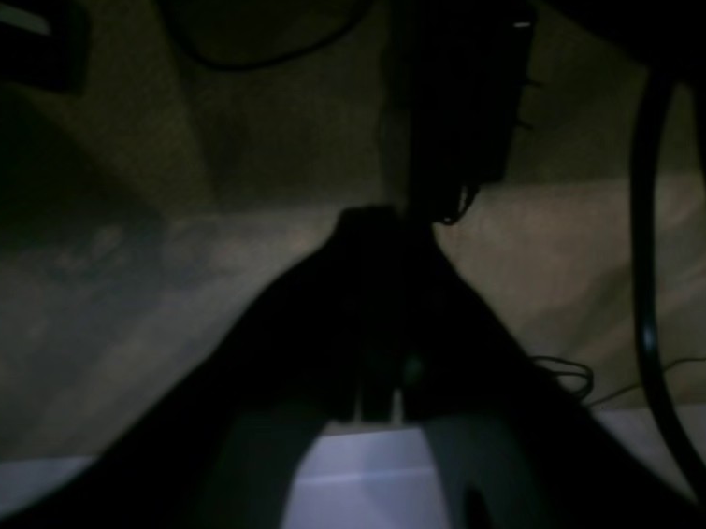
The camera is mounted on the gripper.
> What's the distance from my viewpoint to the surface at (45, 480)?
115.8 centimeters
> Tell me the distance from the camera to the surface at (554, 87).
65.4 centimeters
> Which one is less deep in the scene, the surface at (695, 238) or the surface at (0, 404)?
the surface at (695, 238)
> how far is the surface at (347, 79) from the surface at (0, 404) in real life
95.2 centimeters
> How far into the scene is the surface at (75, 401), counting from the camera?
102.7 centimeters
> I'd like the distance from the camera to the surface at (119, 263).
79.0 centimeters
